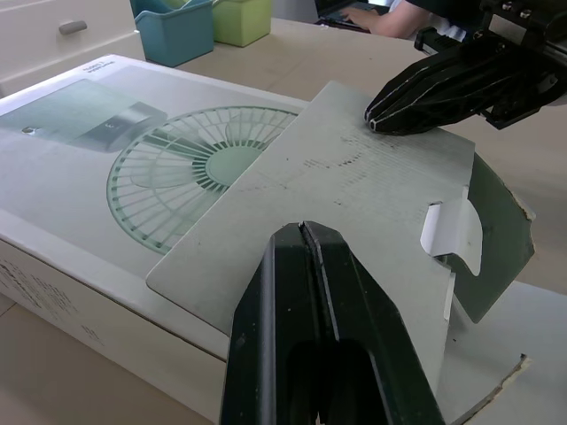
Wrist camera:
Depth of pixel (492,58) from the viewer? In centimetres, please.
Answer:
roughly 15.8 centimetres
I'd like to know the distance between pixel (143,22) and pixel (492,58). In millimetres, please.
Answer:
roughly 384 millimetres
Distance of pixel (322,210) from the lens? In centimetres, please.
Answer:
roughly 13.1 centimetres
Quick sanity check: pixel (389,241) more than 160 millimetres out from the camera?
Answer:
no
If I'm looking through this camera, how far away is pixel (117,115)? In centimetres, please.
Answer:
roughly 18.2 centimetres
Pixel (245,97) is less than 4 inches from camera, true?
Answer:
no
